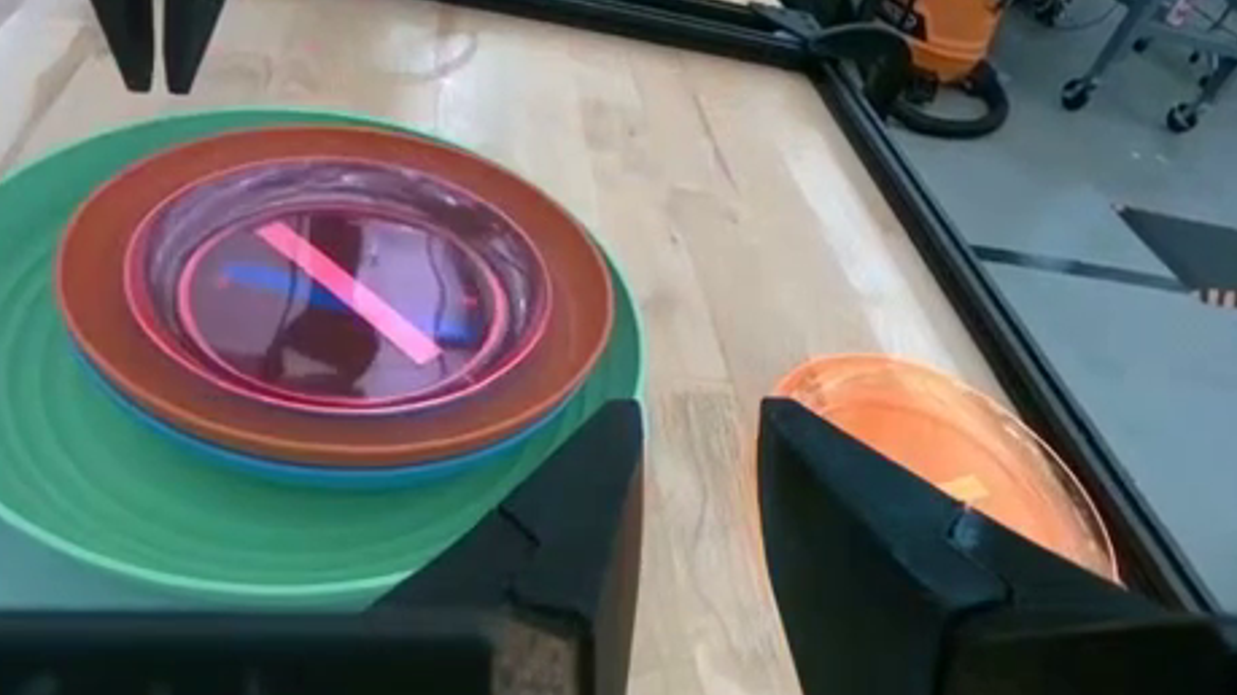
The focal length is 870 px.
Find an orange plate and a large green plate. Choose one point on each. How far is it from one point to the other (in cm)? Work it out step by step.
Orange plate: at (262, 429), depth ~ 25.3 cm
Large green plate: at (195, 529), depth ~ 26.5 cm
Offset in the image plane ~ 4.2 cm
Depth offset = 26.5 - 25.3 = 1.2 cm
Total distance = sqrt(offset in the image plane**2 + depth offset**2) = sqrt(4.2**2 + 1.2**2) = 4.4 cm
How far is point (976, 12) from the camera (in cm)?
290.4
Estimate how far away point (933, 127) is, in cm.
284.7
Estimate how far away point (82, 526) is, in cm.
24.6
